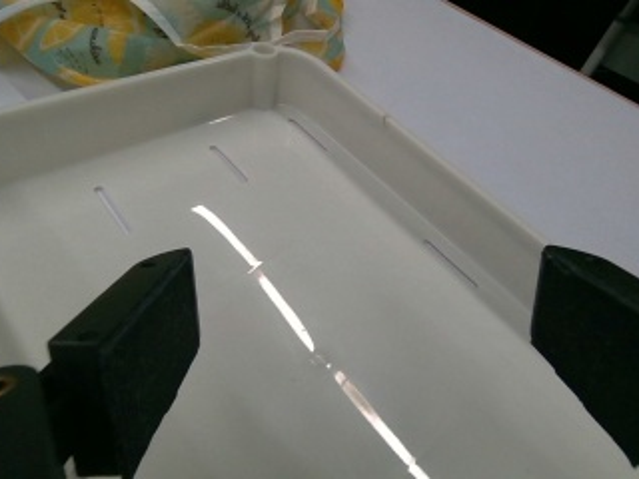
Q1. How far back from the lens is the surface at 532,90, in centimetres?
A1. 36.2 centimetres.

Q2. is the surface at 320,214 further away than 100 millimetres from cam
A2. Yep.

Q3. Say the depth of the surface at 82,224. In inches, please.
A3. 7.8 inches.

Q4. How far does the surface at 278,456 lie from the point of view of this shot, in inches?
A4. 6.0 inches.

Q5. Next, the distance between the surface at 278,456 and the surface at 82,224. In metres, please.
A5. 0.133 metres.

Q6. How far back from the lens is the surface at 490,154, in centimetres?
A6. 29.2 centimetres.

